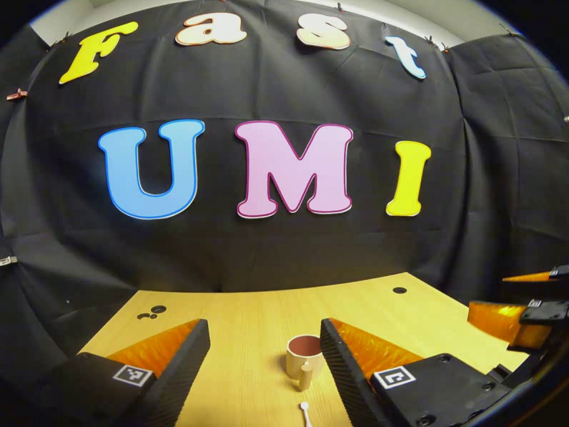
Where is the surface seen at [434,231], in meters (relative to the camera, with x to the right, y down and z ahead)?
(0.629, 0.076, 0.804)

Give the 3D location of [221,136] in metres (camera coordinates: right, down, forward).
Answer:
(-0.174, -0.251, 0.600)

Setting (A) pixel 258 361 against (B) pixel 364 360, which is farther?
(A) pixel 258 361

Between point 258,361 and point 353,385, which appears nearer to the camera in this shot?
point 353,385

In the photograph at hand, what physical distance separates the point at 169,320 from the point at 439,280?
44.68 inches

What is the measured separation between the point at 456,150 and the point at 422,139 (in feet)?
0.740

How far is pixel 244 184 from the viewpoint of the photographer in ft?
2.108

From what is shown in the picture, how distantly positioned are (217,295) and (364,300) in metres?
0.503

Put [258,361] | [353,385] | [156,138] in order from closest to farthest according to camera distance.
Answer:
[353,385] < [258,361] < [156,138]

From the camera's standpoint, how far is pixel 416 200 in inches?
29.44

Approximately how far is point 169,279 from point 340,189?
0.656 m

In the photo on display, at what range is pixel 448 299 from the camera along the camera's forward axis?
0.597 metres

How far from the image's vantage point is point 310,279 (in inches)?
30.49

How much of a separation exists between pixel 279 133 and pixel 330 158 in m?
0.173

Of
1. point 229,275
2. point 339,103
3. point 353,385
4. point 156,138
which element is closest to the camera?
point 353,385

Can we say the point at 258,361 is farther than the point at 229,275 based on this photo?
No

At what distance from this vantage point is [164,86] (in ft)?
1.715

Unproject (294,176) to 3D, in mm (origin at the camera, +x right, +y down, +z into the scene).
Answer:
(31, -123, 657)

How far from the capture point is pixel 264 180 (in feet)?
2.114

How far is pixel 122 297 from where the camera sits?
63.0 cm

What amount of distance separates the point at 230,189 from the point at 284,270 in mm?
349

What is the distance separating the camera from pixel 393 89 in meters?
0.649

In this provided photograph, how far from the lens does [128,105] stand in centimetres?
50.9
